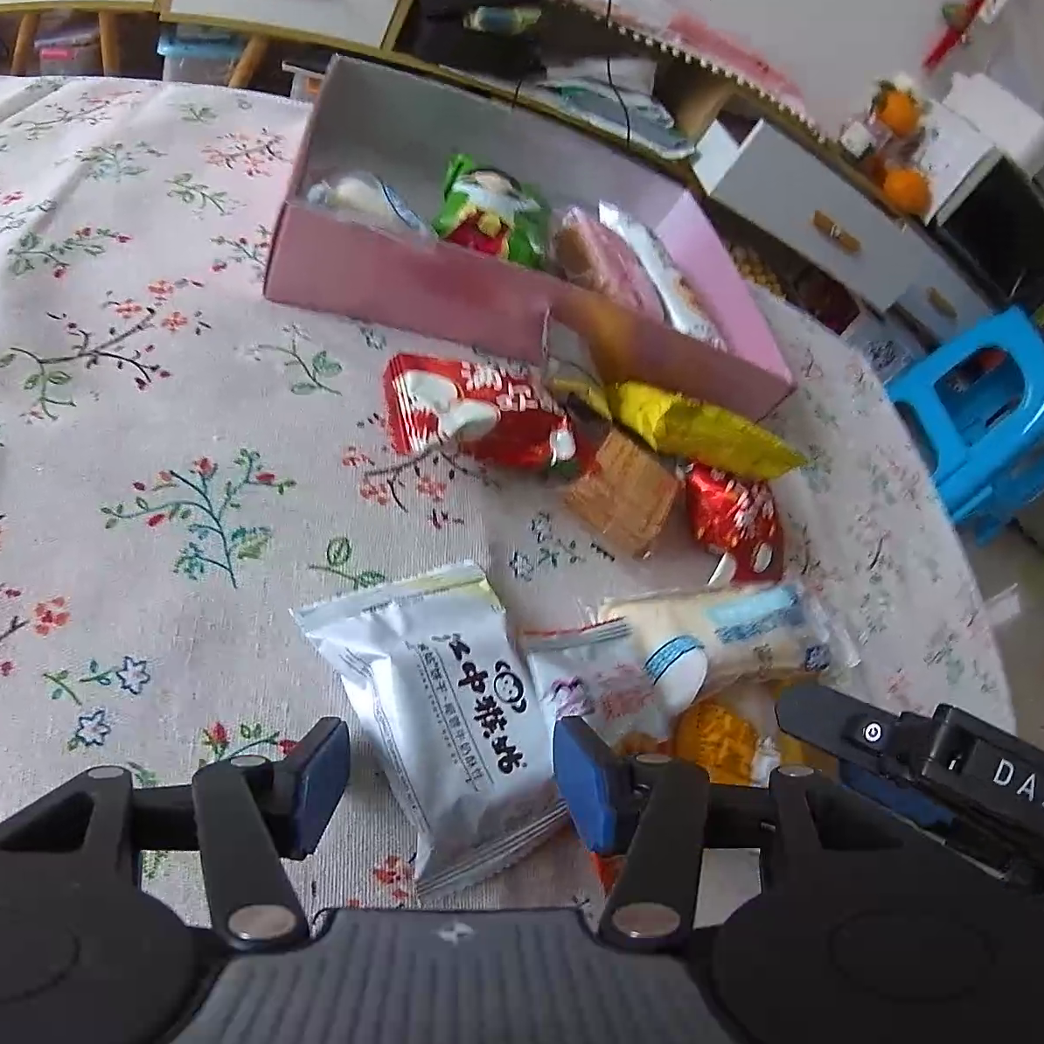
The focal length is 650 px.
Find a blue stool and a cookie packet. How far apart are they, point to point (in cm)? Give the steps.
Blue stool: at (970, 426), depth ≈ 122.0 cm
Cookie packet: at (431, 671), depth ≈ 16.6 cm
Offset across the image ≈ 137.6 cm
Depth offset = 122.0 − 16.6 = 105.4 cm
Straight-line distance = √(offset across the image² + depth offset²) = √(137.6² + 105.4²) = 173.3 cm
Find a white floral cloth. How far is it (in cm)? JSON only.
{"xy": [62, 473], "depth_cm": 16.8}
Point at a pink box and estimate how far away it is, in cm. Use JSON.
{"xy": [397, 126], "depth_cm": 31.8}
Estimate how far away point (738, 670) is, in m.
0.211
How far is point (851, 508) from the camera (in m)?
0.335
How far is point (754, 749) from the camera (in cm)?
20.7
